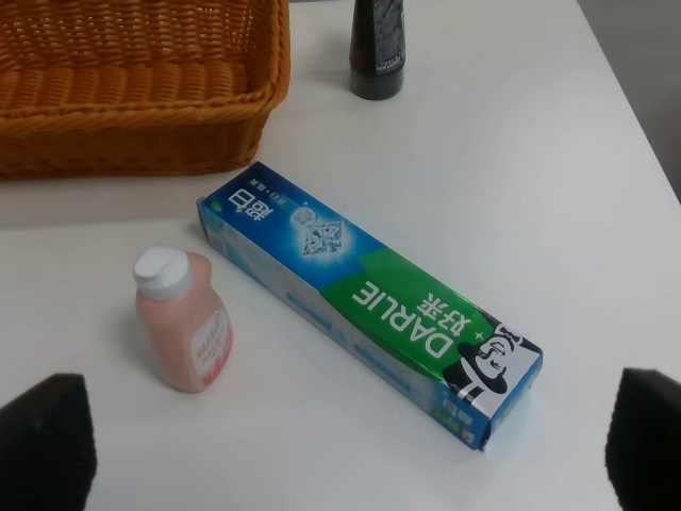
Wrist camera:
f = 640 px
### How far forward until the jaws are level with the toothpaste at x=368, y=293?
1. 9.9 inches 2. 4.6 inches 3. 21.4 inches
1. 9.9 inches

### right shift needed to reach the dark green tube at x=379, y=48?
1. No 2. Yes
2. Yes

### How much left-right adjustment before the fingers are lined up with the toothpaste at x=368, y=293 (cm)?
1.4 centimetres to the right

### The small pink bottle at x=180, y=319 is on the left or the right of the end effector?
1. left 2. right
1. left

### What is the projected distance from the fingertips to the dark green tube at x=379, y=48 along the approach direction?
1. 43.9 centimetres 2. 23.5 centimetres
1. 43.9 centimetres

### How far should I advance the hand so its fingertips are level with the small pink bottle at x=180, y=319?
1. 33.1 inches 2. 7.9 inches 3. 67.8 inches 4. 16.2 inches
2. 7.9 inches

